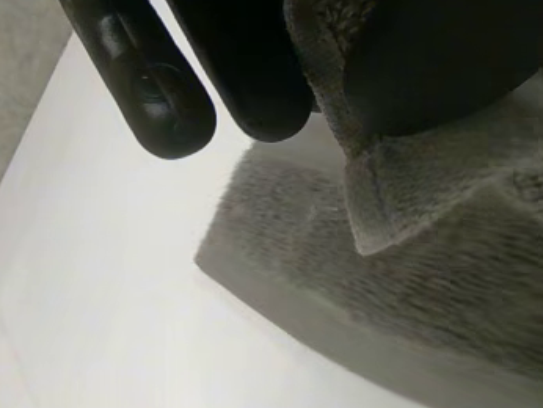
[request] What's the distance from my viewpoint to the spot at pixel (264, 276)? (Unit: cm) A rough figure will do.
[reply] 29 cm
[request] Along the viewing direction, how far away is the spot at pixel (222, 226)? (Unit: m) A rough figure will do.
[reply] 0.33 m
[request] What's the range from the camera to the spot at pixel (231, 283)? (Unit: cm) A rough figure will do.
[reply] 32 cm
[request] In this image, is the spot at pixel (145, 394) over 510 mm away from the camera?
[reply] nope
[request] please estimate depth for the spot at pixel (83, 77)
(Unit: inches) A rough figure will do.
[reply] 24 in
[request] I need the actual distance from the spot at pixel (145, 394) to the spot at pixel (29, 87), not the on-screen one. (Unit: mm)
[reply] 458 mm
